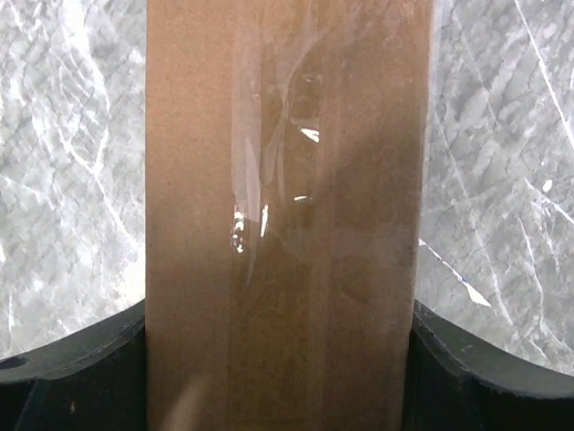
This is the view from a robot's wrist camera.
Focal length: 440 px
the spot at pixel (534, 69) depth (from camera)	27.5 cm
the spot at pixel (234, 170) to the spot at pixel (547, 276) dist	27.9 cm
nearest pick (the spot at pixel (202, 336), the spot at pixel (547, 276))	The spot at pixel (202, 336)
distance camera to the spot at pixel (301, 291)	9.5 cm
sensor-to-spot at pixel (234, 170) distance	9.3 cm
